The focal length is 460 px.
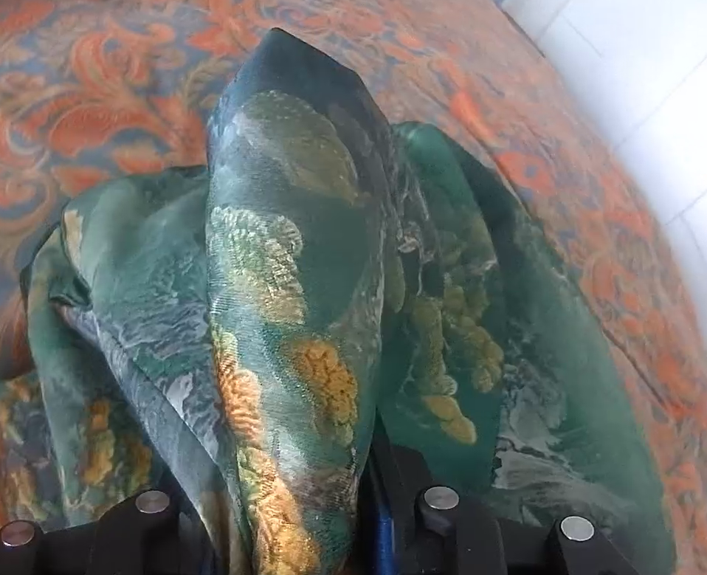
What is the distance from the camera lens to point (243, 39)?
0.357m

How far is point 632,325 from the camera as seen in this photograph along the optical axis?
0.488 m

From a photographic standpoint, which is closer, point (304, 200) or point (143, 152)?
point (304, 200)

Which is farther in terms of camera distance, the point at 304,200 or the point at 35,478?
the point at 35,478

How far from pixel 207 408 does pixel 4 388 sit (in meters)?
0.134

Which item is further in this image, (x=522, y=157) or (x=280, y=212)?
(x=522, y=157)

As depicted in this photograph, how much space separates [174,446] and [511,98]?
70.4 centimetres

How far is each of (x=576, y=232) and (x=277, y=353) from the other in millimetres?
534

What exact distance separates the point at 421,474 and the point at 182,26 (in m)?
0.383

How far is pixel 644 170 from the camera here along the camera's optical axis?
1.603 m

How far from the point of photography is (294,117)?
0.093 metres

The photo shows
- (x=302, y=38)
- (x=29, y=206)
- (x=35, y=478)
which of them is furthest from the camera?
(x=302, y=38)

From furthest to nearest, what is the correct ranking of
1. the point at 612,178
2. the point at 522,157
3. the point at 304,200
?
the point at 612,178, the point at 522,157, the point at 304,200

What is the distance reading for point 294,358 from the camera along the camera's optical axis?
76 mm

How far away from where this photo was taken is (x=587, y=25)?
179.8cm

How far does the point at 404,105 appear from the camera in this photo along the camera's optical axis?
427mm

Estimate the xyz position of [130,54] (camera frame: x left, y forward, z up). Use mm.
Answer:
(160, 276, 176)

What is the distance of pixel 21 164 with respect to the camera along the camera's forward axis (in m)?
0.199

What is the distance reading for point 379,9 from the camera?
0.633 metres

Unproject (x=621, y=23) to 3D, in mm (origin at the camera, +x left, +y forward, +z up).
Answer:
(-1335, 1627, 1242)

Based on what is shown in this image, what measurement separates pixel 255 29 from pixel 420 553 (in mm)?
439

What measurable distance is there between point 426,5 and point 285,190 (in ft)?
2.975

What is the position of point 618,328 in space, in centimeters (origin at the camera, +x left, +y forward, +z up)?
(-31.3, 46.8, -4.6)
